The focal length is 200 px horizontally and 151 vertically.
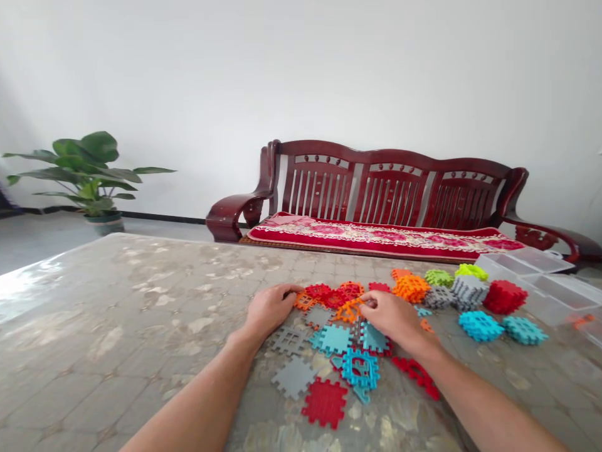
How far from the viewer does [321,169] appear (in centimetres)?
129.5

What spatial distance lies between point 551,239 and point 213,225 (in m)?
1.732

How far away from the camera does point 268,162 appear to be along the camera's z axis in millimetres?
1288

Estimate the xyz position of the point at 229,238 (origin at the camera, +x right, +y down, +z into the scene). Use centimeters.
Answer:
(-31.0, 7.6, 96.8)

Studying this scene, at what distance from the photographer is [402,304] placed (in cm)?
31.6

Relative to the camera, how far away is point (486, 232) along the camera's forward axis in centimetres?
116.3

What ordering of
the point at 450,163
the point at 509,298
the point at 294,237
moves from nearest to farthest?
the point at 509,298 < the point at 294,237 < the point at 450,163

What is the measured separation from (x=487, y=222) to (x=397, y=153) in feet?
3.020

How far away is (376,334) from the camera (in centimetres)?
32.7

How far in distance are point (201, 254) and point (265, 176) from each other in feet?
2.913

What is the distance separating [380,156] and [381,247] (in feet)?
2.619

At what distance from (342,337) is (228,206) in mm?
807

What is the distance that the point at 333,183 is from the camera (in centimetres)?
131.2

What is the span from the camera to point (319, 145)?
47.97 inches

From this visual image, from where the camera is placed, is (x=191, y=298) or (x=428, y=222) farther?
(x=428, y=222)

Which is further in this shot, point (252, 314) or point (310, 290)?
point (310, 290)

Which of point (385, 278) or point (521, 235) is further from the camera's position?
point (521, 235)

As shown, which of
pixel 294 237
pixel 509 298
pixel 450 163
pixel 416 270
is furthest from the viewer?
pixel 450 163

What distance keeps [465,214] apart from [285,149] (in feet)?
4.481

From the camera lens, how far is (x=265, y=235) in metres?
0.985

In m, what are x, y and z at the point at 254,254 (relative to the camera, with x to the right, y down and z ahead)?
(-0.132, 0.112, 0.626)

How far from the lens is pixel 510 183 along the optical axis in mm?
1060

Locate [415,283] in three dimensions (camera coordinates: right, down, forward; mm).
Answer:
(257, 173, 407)
